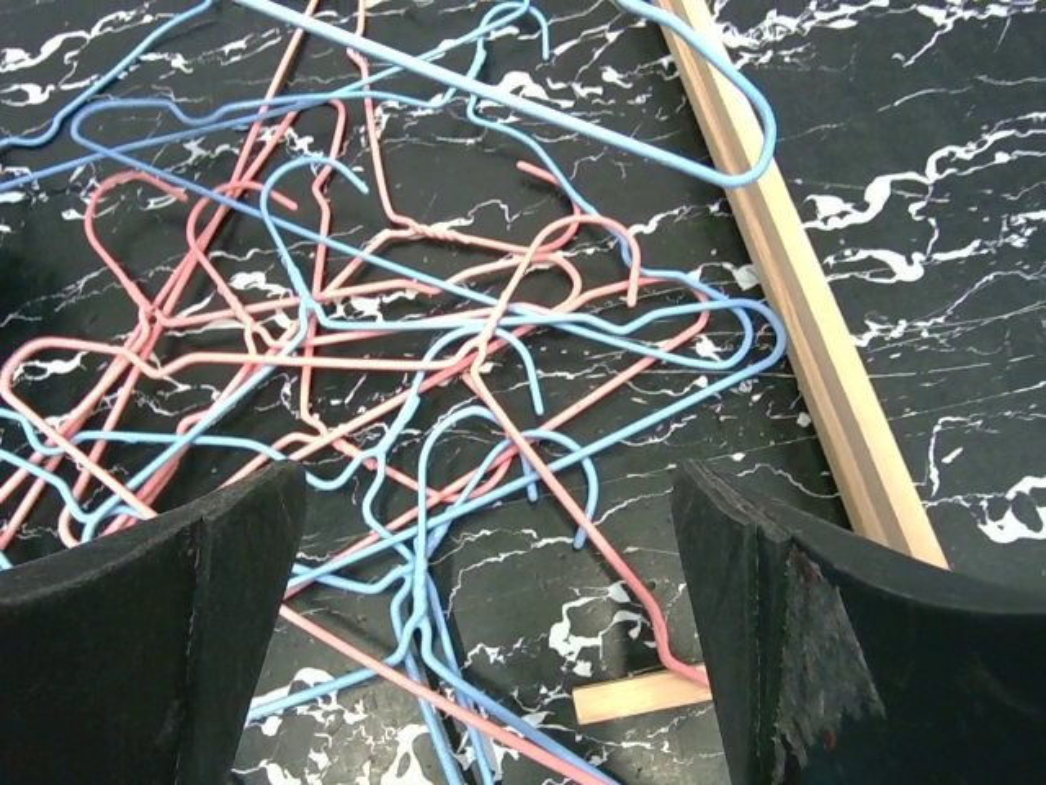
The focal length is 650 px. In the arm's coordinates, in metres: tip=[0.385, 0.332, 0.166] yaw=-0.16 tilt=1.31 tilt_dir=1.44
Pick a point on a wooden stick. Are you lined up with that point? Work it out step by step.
Wooden stick: at (885, 506)
Going straight down, the gripper lands at: (531, 576)
Error right in the image ~ 0.137 m
Error up in the image ~ 0.016 m
Image right, in the arm's axes = (cos(yaw), sin(yaw)) = (cos(-0.16), sin(-0.16)) = (0.987, -0.159)
Image up, in the arm's axes = (-sin(yaw), cos(yaw)) = (0.159, 0.987)
Move = error right * image right + error up * image up = 0.137 * (0.987, -0.159) + 0.016 * (0.159, 0.987) = (0.138, -0.006) m
Target = tip + move = (0.385, 0.332) + (0.138, -0.006) = (0.523, 0.326) m
Distance to move = sqrt(0.138**2 + (-0.006)**2) = 0.138 m
Lined up (within 0.02 m)? 0.138 >= 0.02, so no
